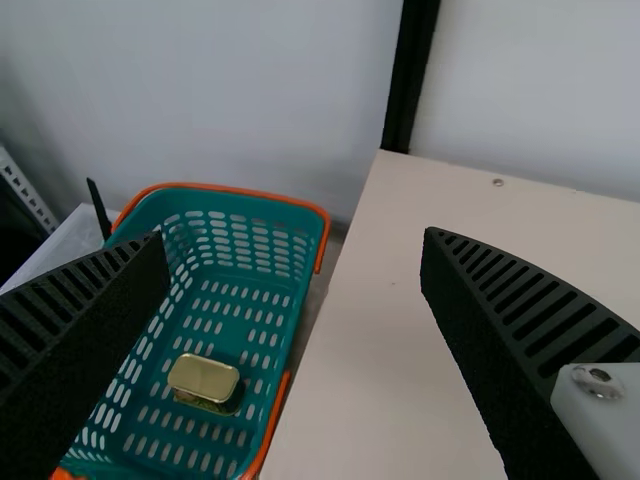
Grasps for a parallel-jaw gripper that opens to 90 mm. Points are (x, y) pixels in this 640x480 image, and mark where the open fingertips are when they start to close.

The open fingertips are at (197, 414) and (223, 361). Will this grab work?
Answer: Yes

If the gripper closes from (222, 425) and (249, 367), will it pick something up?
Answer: Yes

